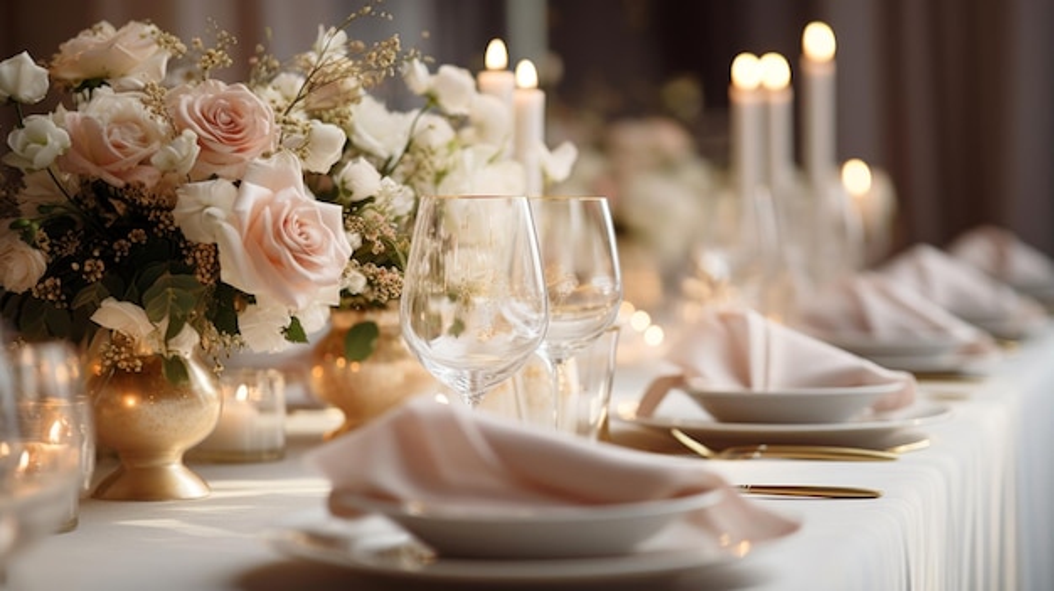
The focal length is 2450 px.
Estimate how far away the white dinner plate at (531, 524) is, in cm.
117.4
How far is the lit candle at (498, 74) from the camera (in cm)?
183.3
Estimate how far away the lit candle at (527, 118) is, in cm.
187.1
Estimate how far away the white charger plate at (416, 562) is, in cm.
119.2
